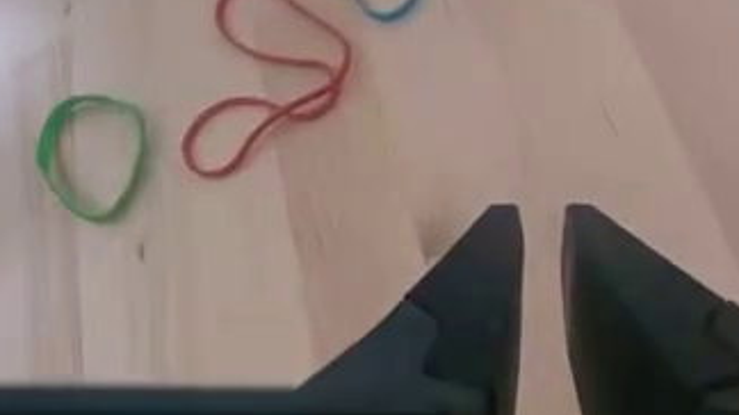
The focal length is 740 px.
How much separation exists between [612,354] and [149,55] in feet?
0.988

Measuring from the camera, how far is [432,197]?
0.863ft

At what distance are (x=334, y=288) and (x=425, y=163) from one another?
5.4 centimetres

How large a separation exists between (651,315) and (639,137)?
0.595 feet

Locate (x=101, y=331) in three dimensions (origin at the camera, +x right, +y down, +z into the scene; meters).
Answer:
(-0.100, 0.046, 0.305)

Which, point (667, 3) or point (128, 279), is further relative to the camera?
point (128, 279)

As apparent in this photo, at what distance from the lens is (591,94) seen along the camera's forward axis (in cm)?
24.8

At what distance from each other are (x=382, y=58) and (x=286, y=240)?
3.10 inches

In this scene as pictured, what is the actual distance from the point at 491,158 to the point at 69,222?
183 millimetres

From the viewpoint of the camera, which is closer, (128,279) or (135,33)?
(128,279)

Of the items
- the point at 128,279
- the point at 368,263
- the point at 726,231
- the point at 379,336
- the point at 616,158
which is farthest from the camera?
the point at 128,279

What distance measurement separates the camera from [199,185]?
30.7cm

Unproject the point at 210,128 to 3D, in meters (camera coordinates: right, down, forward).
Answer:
(-0.064, -0.033, 0.314)

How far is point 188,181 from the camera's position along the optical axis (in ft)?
1.019

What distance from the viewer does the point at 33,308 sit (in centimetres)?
32.3

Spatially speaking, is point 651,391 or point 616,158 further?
point 616,158

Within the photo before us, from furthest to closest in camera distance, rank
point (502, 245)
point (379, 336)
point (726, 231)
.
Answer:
point (726, 231), point (502, 245), point (379, 336)

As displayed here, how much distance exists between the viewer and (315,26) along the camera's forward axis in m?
0.308

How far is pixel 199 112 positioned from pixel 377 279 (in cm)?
11.3

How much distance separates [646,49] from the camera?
0.803ft

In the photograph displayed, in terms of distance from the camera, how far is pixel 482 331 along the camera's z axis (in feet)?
0.226

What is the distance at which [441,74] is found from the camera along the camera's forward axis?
0.276 m

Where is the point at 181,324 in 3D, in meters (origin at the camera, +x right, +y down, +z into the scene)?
(-0.068, 0.042, 0.290)
